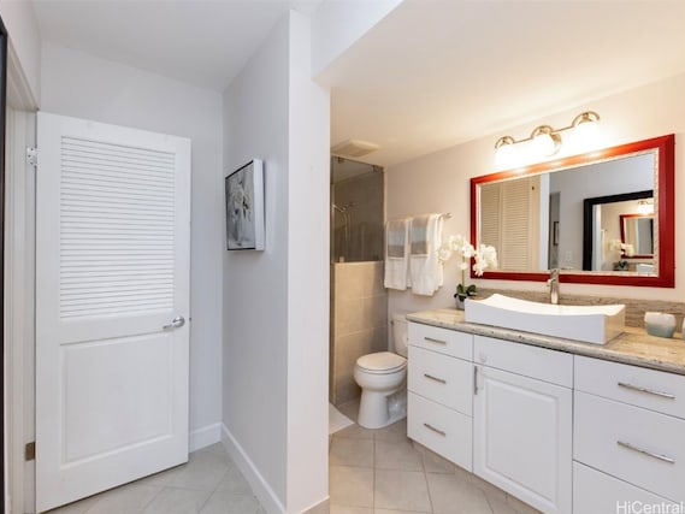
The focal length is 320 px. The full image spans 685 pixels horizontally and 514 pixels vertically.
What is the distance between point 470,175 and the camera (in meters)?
2.38

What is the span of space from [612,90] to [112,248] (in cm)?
274

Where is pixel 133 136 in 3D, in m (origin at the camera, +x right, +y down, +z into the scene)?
(-1.14, -0.65, 1.67)

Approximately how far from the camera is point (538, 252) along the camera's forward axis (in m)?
2.05

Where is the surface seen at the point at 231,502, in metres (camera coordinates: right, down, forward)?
(-0.56, 1.24, 1.58)

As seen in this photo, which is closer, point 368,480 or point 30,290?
point 30,290

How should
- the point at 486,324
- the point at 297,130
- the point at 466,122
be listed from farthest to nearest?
the point at 466,122 > the point at 486,324 > the point at 297,130

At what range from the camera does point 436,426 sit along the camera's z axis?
6.18 ft

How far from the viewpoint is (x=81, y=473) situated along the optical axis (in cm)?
156

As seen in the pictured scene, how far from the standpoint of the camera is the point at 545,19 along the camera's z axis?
115 cm

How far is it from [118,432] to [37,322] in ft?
2.33

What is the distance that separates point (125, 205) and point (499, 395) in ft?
7.11

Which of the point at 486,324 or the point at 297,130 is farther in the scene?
the point at 486,324

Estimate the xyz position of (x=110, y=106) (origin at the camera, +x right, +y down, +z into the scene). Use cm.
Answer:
(-131, -85, 173)

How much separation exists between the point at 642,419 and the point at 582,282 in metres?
0.84

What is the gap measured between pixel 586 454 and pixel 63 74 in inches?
120

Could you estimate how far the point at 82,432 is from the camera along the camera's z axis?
1566 mm

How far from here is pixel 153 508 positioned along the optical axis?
5.02 feet

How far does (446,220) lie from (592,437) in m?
1.60

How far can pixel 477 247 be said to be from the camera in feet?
7.62

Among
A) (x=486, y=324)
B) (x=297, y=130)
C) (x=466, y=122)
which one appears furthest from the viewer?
(x=466, y=122)

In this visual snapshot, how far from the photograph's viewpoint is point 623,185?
1.76 m

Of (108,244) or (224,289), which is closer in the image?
(108,244)
